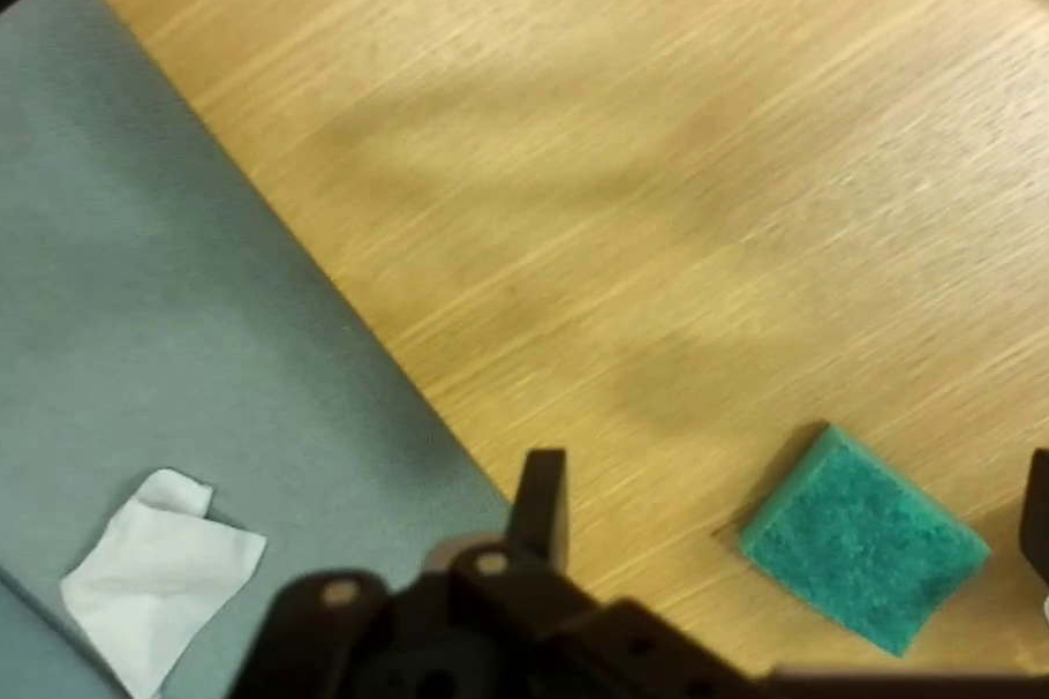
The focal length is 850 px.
<question>Pick the bigger one in real life: the white tissue or the sponge.
(1) the sponge
(2) the white tissue</question>
<answer>(2)</answer>
<question>Compared with the sponge, which side is the white tissue on in the image, left or right?
(1) right
(2) left</question>
<answer>(2)</answer>
<question>Depth relative to the camera, the white tissue vs the sponge: closer or farther?
(1) farther
(2) closer</question>
<answer>(1)</answer>
